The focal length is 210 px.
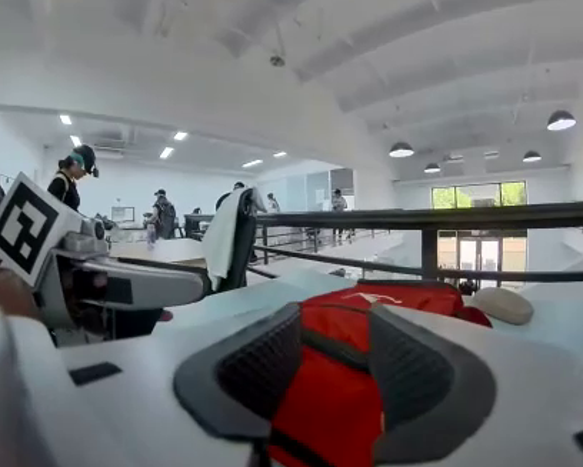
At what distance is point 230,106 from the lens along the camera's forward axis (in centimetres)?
300.6

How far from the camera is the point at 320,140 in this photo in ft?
14.217

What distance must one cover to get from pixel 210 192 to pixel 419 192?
7033mm

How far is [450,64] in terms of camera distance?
8.025 ft

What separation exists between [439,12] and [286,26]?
2176 mm

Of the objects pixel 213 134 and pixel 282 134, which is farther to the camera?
pixel 282 134

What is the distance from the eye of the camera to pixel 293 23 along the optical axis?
87.17 inches

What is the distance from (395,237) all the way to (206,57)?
666.3 cm

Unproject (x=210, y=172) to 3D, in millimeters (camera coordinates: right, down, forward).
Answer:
(-2708, -1955, 6899)

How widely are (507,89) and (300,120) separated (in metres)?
4.379

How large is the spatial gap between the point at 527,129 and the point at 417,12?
14.997 ft

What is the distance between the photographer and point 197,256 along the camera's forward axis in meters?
1.373

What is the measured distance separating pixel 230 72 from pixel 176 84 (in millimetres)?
886

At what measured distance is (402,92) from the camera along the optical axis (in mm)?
3383

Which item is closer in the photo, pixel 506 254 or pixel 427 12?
pixel 427 12

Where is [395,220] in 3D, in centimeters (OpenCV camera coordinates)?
(39.9, -4.3, 77.2)

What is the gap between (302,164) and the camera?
614.4 cm

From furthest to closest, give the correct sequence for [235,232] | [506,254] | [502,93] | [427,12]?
[506,254], [502,93], [427,12], [235,232]

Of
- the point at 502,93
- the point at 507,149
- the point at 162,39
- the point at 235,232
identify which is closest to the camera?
the point at 235,232

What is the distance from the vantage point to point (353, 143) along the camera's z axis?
16.447 feet

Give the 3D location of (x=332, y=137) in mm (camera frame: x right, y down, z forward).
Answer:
(882, -2168, 4506)

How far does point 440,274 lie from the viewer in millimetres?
686

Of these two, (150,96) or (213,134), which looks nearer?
(150,96)
